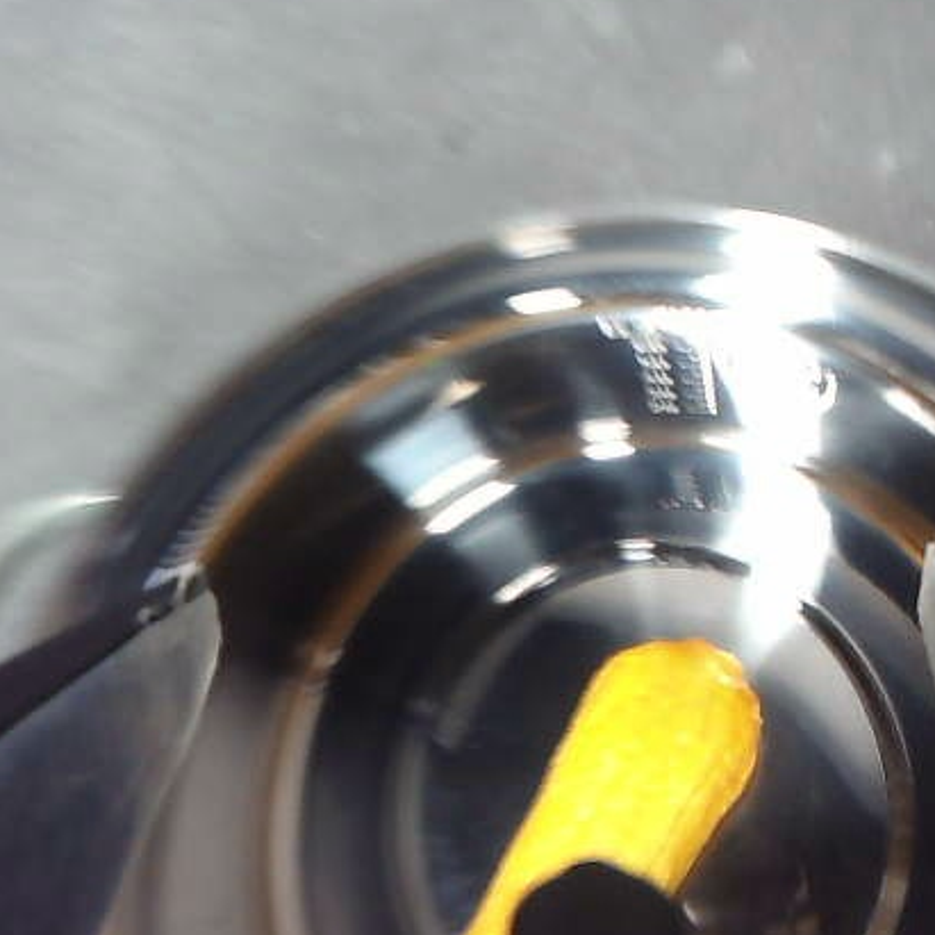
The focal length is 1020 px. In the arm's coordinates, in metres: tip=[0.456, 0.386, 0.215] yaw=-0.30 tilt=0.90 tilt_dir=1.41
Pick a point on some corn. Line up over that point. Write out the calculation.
Corn: at (651, 756)
Going straight down, the gripper lands at: (652, 755)
Gap right in the picture ≈ 0.000 m
Gap up in the picture ≈ 0.000 m
Picture right, in the arm's axes = (cos(yaw), sin(yaw)) = (cos(-0.30), sin(-0.30)) = (0.955, -0.296)
Picture up, in the arm's axes = (-sin(yaw), cos(yaw)) = (0.296, 0.955)
Move = gap right * picture right + gap up * picture up = 0.000 * (0.955, -0.296) + 0.000 * (0.296, 0.955) = (0.000, 0.000) m
Goal = tip + move = (0.456, 0.386) + (0.000, 0.000) = (0.456, 0.386) m
Distance to move = sqrt(0.000^2 + 0.000^2) = 0.000 m
Lined up to begin with (within 0.02 m)? 0.000 < 0.02, so yes
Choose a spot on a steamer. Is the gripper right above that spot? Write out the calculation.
Steamer: at (740, 267)
Going straight down, the gripper lands at: (652, 755)
Gap right in the picture ≈ 0.026 m
Gap up in the picture ≈ 0.091 m
Picture right, in the arm's axes = (cos(yaw), sin(yaw)) = (cos(-0.30), sin(-0.30)) = (0.955, -0.296)
Picture up, in the arm's axes = (-sin(yaw), cos(yaw)) = (0.296, 0.955)
Move = gap right * picture right + gap up * picture up = 0.026 * (0.955, -0.296) + 0.091 * (0.296, 0.955) = (0.052, 0.079) m
Goal = tip + move = (0.456, 0.386) + (0.052, 0.079) = (0.508, 0.465) m
Distance to move = sqrt(0.052^2 + 0.079^2) = 0.095 m
Lined up (within 0.02 m)? 0.095 >= 0.02, so no
